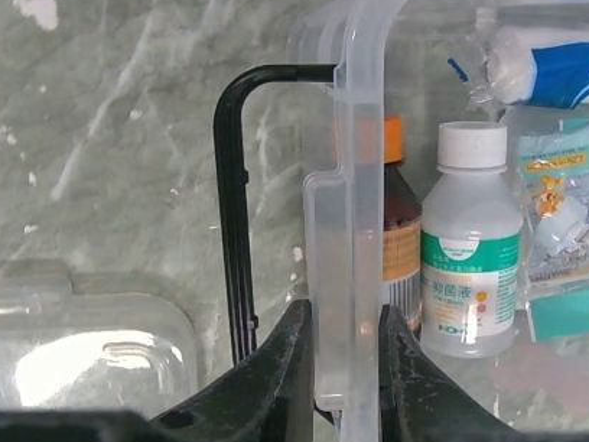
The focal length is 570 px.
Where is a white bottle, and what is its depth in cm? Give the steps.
Location: (472, 215)
Edges: (472, 122), (472, 356)
Size in the image = 356 − 122 = 234 px
Actual size ≈ 10.1 cm
Depth = focal length × actual size ÷ size in the image = 570 × 10.1 ÷ 234 = 24.6 cm
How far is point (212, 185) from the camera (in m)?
0.239
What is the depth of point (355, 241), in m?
0.150
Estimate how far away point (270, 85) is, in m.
0.233
